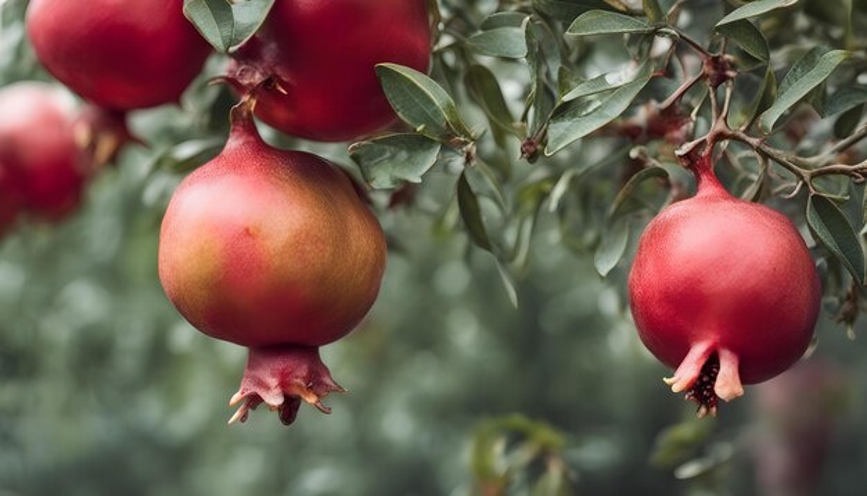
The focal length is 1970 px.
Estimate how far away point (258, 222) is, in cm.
68.5
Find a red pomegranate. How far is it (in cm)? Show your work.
Pixel: (270, 262)
Opposite edges: (237, 107), (292, 417)
Size in the image = √((292 - 237)² + (417 - 107)²) = 315 px
Physical size ≈ 11.1 cm
Depth = focal length × physical size / size in the image = 1970 × 11.1 / 315 = 69.4 cm
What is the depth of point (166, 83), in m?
0.747
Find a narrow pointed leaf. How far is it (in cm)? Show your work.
Pixel: (593, 114)
Opposite edges: (544, 151), (651, 72)
Size in the image = √((651 - 544)² + (151 - 72)²) = 133 px
Physical size ≈ 4.8 cm
Depth = focal length × physical size / size in the image = 1970 × 4.8 / 133 = 71.1 cm
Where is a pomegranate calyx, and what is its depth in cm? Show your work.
Pixel: (283, 381)
Opposite edges: (231, 396), (330, 373)
Size in the image = √((330 - 231)² + (396 - 373)²) = 102 px
Physical size ≈ 3.6 cm
Depth = focal length × physical size / size in the image = 1970 × 3.6 / 102 = 69.5 cm
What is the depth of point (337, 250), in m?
0.698
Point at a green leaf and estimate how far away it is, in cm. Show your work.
Pixel: (540, 75)
Opposite edges: (535, 135), (542, 25)
Size in the image = √((542 - 535)² + (135 - 25)²) = 110 px
Physical size ≈ 4.3 cm
Depth = focal length × physical size / size in the image = 1970 × 4.3 / 110 = 77.0 cm
